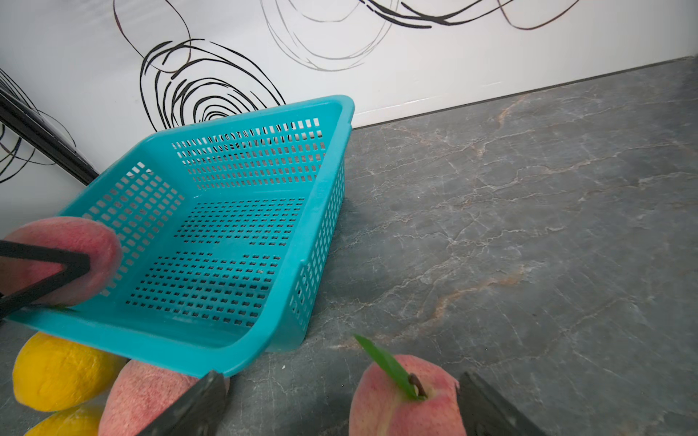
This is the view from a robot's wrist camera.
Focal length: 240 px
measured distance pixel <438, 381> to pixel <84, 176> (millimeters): 884
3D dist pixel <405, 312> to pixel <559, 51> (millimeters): 417
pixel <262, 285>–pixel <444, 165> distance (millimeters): 259
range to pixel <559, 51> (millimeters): 349
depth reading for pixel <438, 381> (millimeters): 138
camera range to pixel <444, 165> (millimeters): 311
